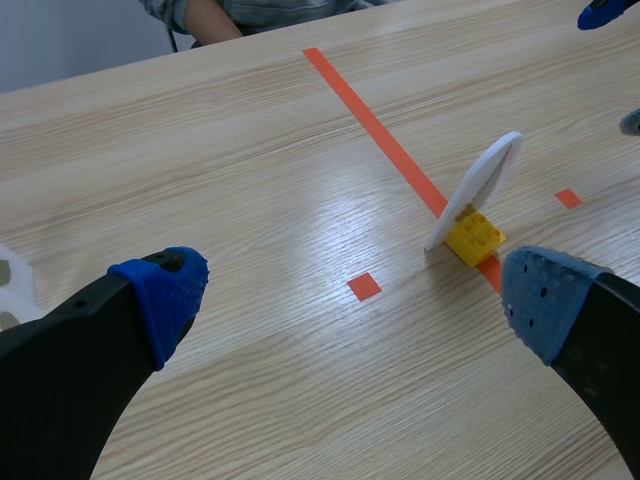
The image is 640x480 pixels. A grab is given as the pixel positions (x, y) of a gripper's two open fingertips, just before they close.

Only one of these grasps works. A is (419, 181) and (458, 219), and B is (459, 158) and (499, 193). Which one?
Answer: B

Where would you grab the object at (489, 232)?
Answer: [[470, 160], [498, 186]]

